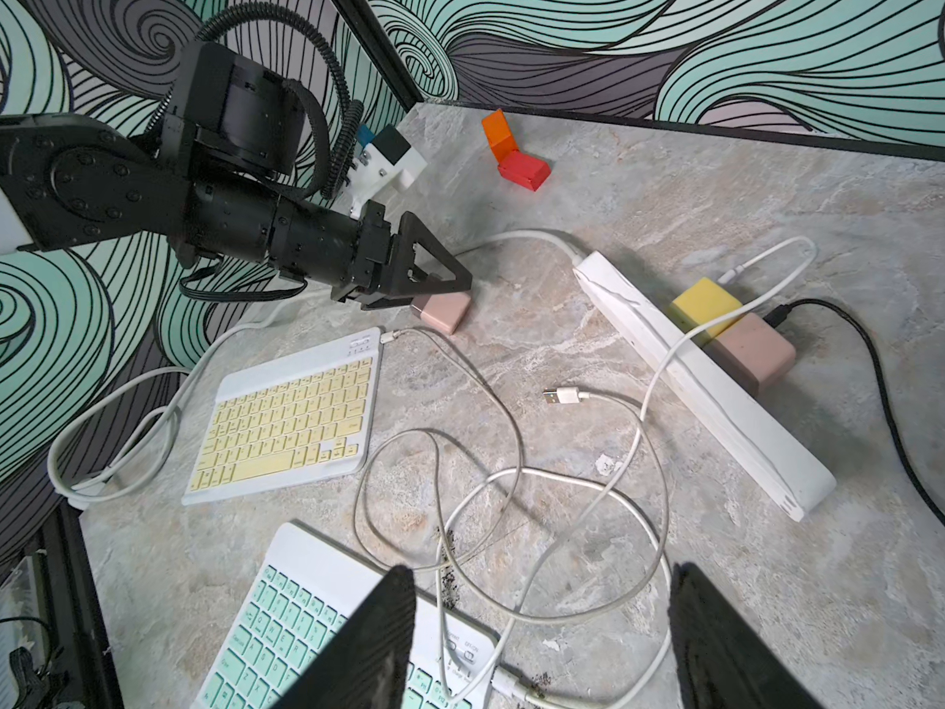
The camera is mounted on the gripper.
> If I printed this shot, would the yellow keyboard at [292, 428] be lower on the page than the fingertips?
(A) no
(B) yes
A
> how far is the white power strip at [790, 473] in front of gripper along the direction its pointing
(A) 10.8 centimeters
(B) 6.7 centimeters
A
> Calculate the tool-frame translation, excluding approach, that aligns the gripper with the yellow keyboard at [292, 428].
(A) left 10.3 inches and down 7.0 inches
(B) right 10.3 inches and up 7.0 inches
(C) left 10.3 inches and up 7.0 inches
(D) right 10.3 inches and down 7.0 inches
A
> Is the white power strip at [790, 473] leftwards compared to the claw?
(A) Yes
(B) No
B
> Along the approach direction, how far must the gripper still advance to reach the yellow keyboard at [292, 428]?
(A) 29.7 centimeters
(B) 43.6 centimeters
A
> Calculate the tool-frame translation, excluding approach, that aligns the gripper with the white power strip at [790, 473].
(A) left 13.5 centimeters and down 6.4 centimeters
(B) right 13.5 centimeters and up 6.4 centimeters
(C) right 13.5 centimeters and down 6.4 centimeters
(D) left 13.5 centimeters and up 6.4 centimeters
C
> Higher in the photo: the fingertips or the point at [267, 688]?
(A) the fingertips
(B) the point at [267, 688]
A
